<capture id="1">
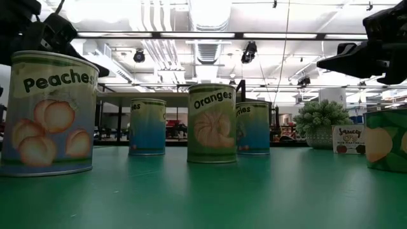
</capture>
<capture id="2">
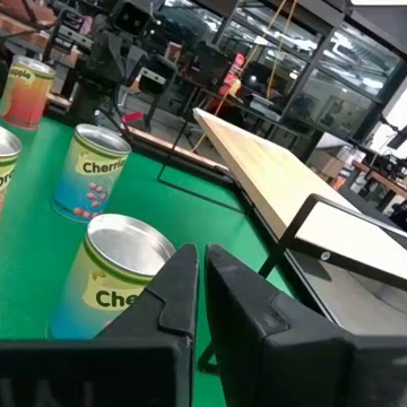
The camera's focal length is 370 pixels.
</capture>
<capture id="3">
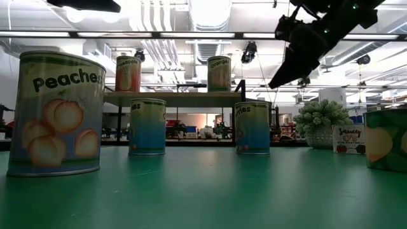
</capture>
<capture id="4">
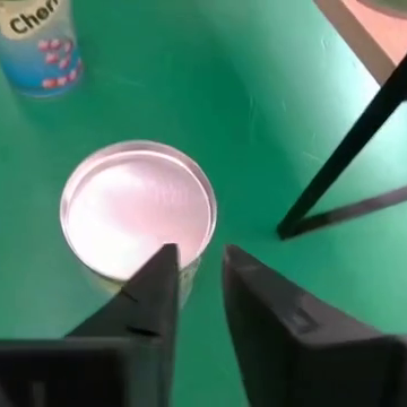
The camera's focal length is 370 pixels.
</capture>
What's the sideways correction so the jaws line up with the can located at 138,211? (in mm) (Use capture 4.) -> left 24 millimeters
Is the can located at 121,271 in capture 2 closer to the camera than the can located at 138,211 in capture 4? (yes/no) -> no
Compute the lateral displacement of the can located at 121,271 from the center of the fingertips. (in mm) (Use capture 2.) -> left 41 millimeters
